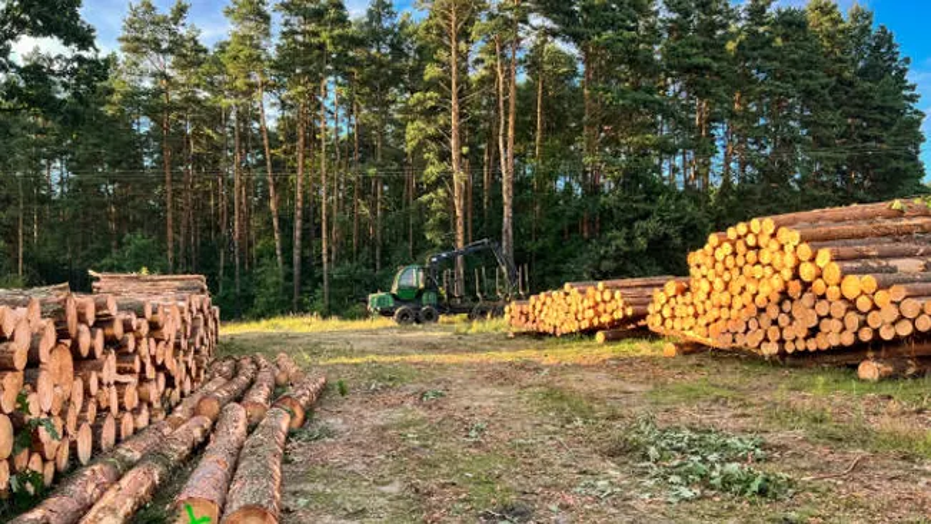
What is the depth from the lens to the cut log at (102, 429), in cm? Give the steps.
Edges: (104, 413), (104, 451)
True span parallel to the image plane ≈ 31.5 cm
Apparent span = 451 − 413 = 38 px
Focal length ≈ 600 px
Depth = focal length × true span / apparent span = 600 × 31.5 / 38 = 497.4 cm
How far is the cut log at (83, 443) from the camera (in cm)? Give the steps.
Edges: (84, 422), (84, 464)
True span parallel to the image plane ≈ 32.3 cm
Apparent span = 464 − 422 = 42 px
Depth = focal length × true span / apparent span = 600 × 32.3 / 42 = 461.4 cm
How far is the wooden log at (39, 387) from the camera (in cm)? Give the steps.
Edges: (39, 367), (43, 412)
True span parallel to the image plane ≈ 31.3 cm
Apparent span = √((43 − 39)² + (412 − 367)²) = 45 px
Depth = focal length × true span / apparent span = 600 × 31.3 / 45 = 417.3 cm
